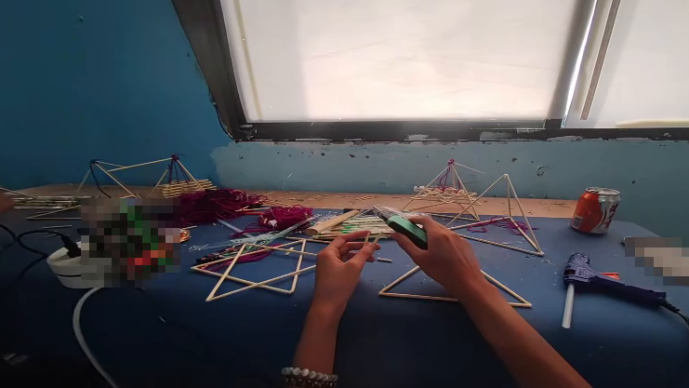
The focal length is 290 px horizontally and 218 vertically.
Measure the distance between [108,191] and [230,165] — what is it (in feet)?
1.146

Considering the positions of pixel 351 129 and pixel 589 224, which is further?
pixel 351 129

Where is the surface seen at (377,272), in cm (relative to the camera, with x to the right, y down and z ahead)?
(5.3, 16.3, 45.1)

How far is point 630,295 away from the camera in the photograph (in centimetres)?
32.1

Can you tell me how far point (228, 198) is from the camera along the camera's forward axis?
807mm

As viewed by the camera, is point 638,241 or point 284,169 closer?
point 638,241

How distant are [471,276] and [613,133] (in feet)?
2.606

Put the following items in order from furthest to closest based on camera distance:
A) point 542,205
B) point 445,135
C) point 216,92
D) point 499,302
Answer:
1. point 216,92
2. point 445,135
3. point 542,205
4. point 499,302

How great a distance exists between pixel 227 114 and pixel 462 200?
0.805m

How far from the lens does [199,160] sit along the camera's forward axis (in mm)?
1141

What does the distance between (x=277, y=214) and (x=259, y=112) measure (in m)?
0.503

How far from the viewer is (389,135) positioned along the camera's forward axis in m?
0.892

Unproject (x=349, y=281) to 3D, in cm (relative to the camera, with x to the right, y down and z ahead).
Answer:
(0.8, 14.0, 35.4)

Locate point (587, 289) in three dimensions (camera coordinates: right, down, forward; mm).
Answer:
(319, 166, 344)

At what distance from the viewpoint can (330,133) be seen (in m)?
0.947

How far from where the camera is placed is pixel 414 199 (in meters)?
0.726

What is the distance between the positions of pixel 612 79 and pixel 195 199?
1.123 m

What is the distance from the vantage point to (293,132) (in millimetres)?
980

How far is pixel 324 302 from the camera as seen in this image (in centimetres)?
33.7

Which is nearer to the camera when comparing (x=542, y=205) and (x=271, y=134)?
(x=542, y=205)

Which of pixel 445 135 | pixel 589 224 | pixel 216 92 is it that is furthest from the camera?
pixel 216 92

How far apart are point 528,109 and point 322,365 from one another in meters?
0.880

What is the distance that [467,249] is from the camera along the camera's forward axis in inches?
14.31
